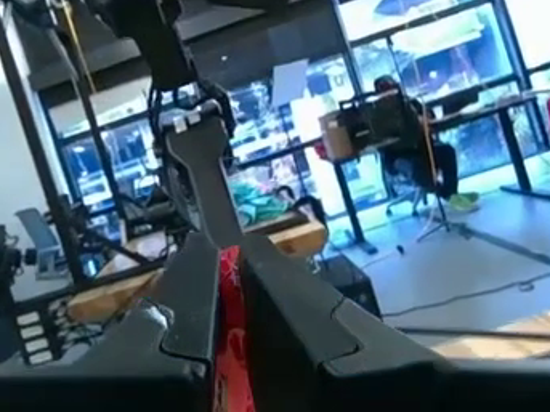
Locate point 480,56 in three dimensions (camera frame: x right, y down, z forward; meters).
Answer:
(1.725, -1.285, 4.717)

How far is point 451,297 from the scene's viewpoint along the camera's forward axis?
9.361 ft

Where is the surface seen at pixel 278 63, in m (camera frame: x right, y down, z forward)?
(0.016, -1.261, 4.597)

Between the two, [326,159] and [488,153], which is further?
[488,153]

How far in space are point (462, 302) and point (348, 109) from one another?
1.667m

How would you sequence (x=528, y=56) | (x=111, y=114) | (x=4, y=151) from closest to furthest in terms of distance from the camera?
1. (x=4, y=151)
2. (x=111, y=114)
3. (x=528, y=56)

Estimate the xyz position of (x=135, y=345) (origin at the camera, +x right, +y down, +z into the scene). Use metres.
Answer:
(-0.017, 0.016, 0.061)

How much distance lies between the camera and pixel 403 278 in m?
3.317

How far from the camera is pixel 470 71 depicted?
4.725 m

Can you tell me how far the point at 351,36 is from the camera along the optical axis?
4624mm

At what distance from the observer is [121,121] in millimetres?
4365

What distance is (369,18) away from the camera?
4.624 metres

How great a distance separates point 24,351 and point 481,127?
4015 millimetres

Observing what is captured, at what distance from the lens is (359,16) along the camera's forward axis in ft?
15.151

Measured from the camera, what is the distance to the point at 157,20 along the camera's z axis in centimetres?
35.6

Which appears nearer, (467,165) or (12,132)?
(12,132)

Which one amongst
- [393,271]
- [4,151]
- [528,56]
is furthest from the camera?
[528,56]

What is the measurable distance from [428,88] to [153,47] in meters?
4.590

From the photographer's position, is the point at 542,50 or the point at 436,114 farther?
the point at 542,50

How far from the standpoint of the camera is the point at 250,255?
9.3cm

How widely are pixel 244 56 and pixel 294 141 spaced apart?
0.898 m

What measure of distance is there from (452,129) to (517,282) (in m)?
1.684

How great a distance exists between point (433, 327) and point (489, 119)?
248.0 centimetres
